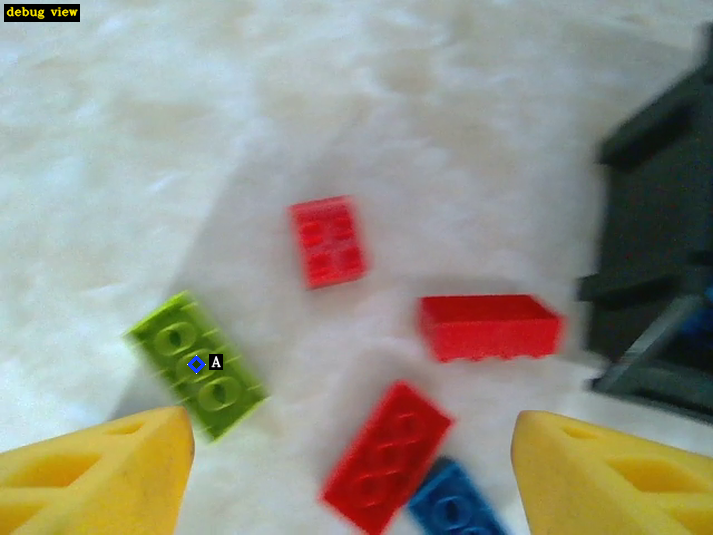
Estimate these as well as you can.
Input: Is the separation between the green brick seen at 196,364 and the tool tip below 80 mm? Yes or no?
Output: no
